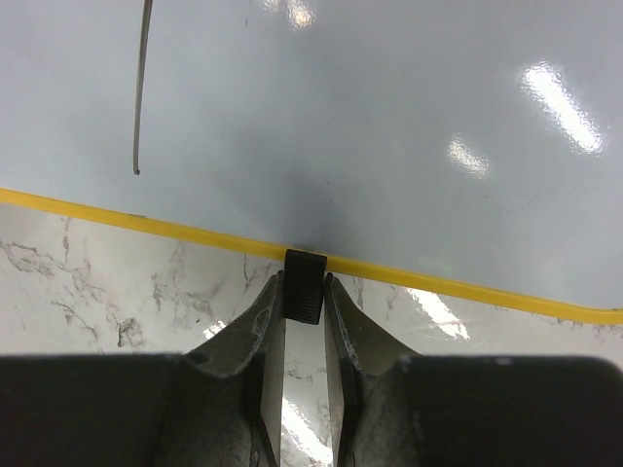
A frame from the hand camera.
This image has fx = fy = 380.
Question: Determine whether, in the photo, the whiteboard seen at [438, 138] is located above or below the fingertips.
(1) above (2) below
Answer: (1)

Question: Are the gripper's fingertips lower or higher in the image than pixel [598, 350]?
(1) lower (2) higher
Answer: (2)

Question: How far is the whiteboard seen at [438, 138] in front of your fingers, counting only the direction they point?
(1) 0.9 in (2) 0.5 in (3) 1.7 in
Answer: (3)

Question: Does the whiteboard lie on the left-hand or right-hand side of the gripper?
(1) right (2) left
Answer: (1)

